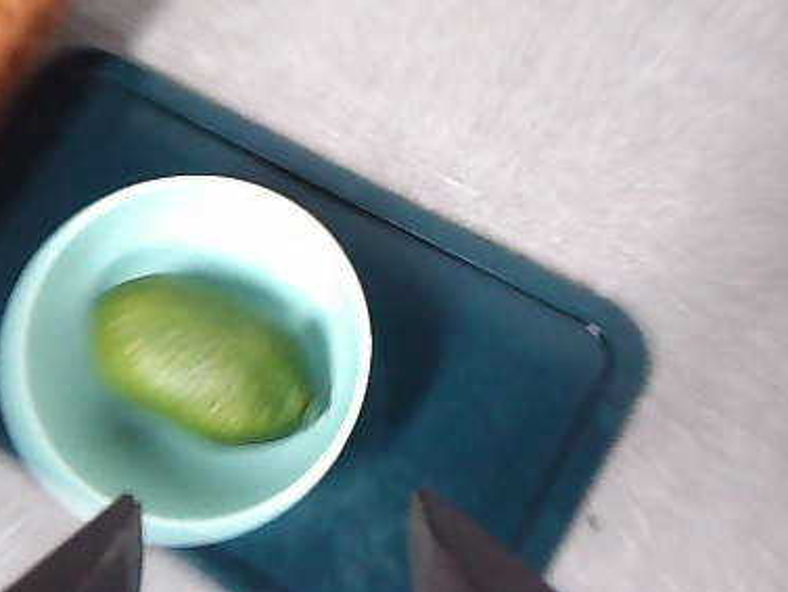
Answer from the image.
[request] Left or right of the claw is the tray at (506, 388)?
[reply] right
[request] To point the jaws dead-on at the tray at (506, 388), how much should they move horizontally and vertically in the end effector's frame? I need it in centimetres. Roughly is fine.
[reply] 9 centimetres right / 8 centimetres down
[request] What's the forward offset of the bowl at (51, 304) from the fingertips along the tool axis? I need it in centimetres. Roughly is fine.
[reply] 20 centimetres
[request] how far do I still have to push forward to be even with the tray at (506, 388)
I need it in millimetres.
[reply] 209 millimetres
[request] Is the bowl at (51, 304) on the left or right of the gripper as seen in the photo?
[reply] left
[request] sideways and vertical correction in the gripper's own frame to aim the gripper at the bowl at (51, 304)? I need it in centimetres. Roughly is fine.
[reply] 8 centimetres left / 5 centimetres down
